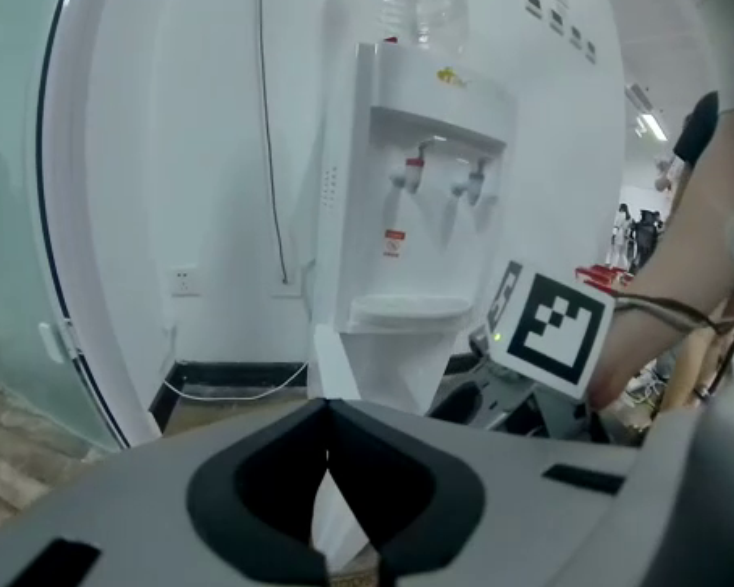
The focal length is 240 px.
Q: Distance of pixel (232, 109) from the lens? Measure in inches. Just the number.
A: 16.2
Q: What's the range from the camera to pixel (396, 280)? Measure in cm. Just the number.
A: 43.0
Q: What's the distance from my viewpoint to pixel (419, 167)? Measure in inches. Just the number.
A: 12.3
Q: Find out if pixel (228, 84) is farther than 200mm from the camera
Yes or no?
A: yes
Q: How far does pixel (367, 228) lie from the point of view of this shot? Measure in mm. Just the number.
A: 375
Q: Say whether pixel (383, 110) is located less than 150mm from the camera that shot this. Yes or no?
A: no
